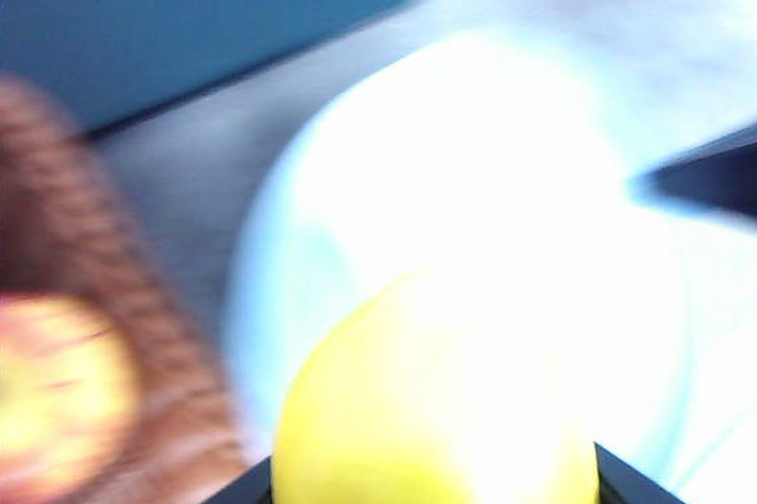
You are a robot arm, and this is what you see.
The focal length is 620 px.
How far is the lemon at pixel (436,476) from me, looking through this camera (meters)? Leave out the unit. 0.081
Which way, and how far, should the hand shift sideways to be centered on the wicker basket at pixel (68,241) (meters)? 0.133 left
In the gripper frame, how far must I translate up or down so I'm aligned with the wicker basket at pixel (68,241) (meters)? 0.022 up
Along the tool's pointing axis, how far past the tip is the wicker basket at pixel (68,241) (meters)? Leave out the unit. 0.104
